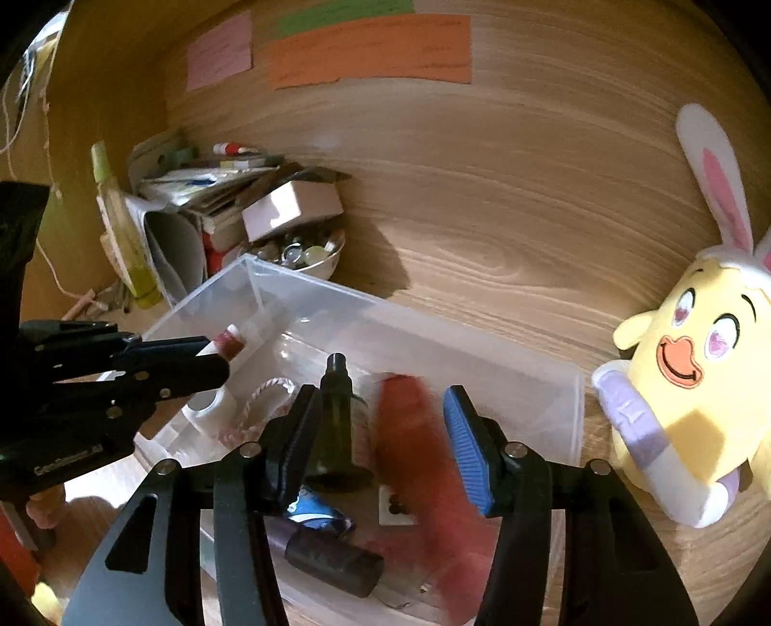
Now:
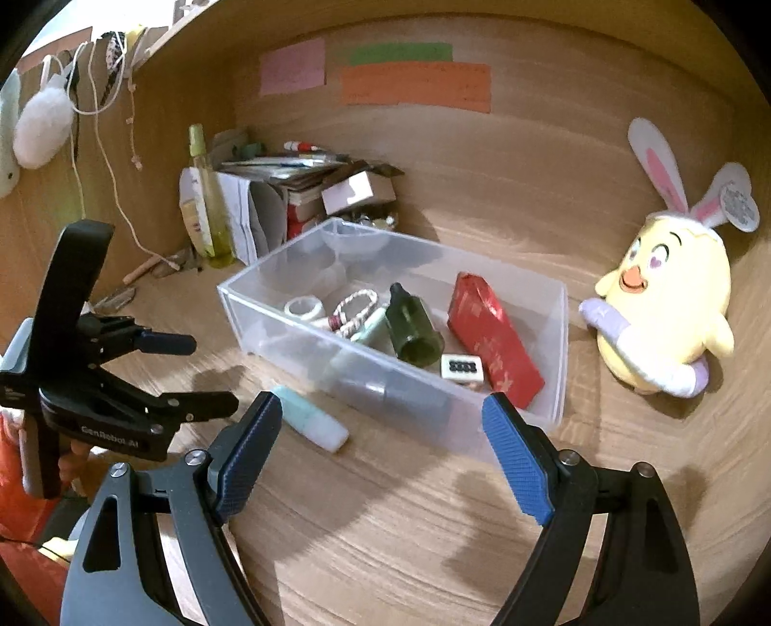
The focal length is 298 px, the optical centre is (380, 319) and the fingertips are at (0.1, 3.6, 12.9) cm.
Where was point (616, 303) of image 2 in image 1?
[649, 392]
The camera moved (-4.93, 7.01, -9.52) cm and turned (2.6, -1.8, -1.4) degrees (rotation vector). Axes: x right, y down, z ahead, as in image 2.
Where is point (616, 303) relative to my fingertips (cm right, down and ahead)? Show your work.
In image 1: (649, 392)
Lens distortion: too large to triangulate
Estimated depth ≈ 21.4 cm
Right of the camera ≈ 22.1 cm
Down from the camera ≈ -1.5 cm
From the fingertips = (right, down, depth) − fingertips = (22.1, -1.5, 21.4) − (0.1, 3.6, 12.9) = (22.0, -5.1, 8.5) cm
Between the fingers? no
